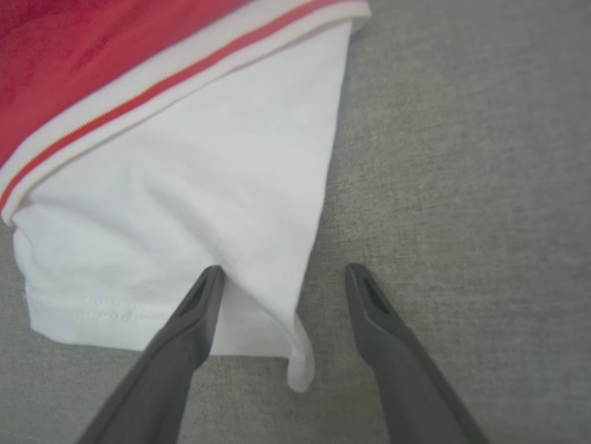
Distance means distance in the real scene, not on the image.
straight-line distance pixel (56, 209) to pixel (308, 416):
11.6 centimetres
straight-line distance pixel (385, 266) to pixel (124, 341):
9.6 centimetres
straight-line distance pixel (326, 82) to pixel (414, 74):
2.5 centimetres
